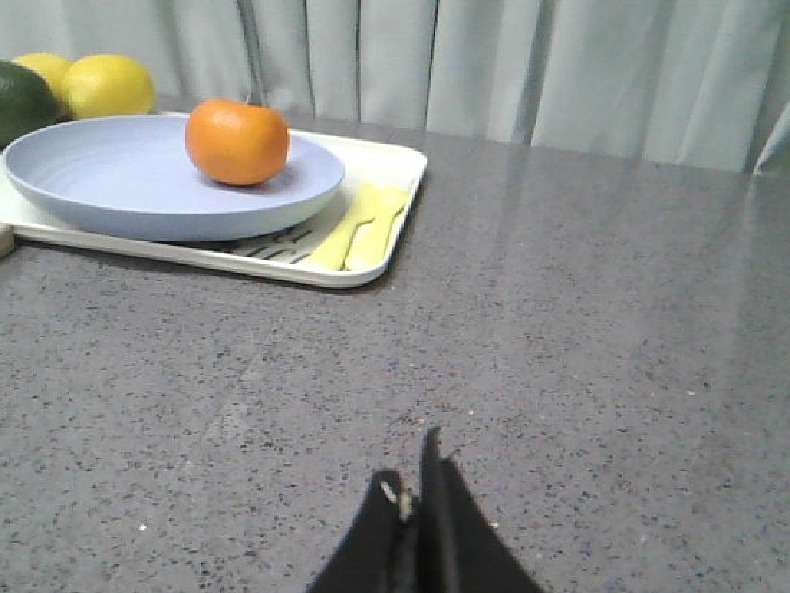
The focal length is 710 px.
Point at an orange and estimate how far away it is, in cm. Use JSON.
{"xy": [237, 142], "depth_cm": 49.3}
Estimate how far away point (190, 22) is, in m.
0.729
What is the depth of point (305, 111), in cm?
76.0
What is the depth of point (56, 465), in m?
0.282
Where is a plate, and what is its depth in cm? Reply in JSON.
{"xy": [112, 175], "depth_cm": 54.3}
